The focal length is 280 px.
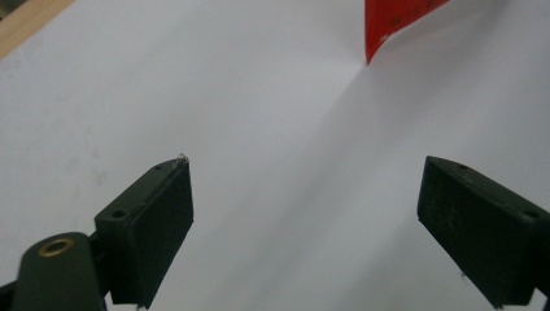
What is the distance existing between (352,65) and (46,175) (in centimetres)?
25.8

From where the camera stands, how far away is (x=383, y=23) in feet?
0.651

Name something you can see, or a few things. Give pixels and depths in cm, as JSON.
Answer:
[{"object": "packet", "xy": [389, 22], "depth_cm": 20.0}]

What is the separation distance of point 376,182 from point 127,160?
0.186 metres

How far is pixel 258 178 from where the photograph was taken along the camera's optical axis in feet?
0.655

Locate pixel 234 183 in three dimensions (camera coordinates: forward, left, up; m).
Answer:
(0.201, 0.029, -0.020)

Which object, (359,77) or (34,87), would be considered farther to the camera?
(34,87)

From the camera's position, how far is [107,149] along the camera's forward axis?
8.82 inches

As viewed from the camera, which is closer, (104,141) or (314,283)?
(314,283)

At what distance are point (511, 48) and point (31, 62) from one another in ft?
1.348

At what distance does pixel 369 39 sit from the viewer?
0.202 m

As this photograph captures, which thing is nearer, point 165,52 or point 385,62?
point 385,62

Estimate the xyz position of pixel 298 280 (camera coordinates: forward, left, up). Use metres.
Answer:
(0.172, -0.015, -0.077)

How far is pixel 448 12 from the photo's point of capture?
224mm

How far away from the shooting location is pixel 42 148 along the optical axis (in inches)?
9.14

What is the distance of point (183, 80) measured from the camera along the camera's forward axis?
0.236 metres

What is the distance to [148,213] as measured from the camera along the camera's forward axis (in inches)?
2.85

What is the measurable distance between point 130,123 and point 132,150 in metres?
0.025
